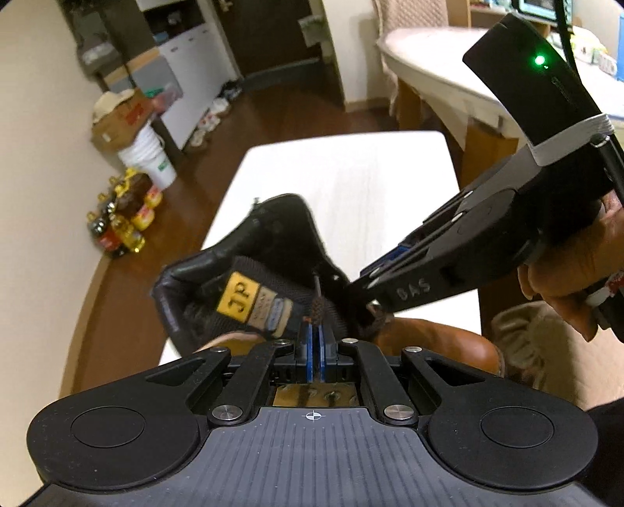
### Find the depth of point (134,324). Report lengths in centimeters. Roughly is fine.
~119 cm

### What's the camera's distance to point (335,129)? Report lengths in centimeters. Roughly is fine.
~170 cm

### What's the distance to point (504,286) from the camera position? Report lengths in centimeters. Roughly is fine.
~93 cm

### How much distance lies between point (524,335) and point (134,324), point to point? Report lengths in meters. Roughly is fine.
~1.53 m

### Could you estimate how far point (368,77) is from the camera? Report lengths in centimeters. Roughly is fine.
~157 cm

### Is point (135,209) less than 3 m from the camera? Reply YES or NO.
YES

